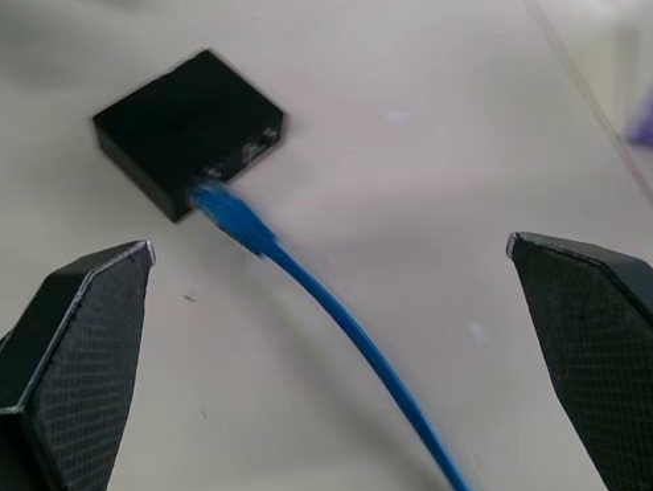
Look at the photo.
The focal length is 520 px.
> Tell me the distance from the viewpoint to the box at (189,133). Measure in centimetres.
Roughly 19.1cm from the viewpoint.
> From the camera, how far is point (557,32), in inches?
Estimated at 11.1in.
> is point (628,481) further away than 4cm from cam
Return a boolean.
true
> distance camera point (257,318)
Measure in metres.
0.172m, roughly.
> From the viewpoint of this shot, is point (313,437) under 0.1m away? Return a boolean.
false
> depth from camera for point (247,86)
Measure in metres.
Somewhere near 0.208m.
